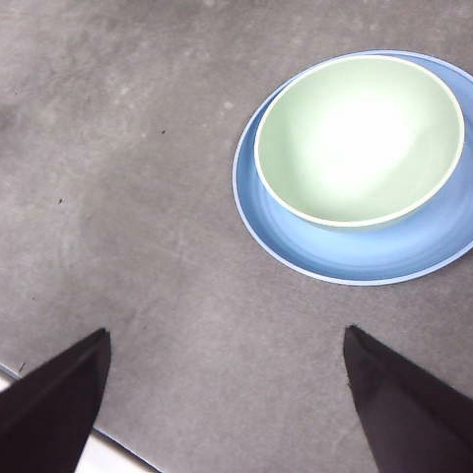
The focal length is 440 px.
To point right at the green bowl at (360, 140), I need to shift 10.9 cm to the right and 1.3 cm up.
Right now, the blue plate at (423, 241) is 23.7 cm from the gripper tips.
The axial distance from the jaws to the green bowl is 26.3 cm.
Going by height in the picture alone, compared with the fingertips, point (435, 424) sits lower.
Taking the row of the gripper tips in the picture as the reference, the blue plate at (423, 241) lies above it.
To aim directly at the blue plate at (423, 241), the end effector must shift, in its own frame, down.
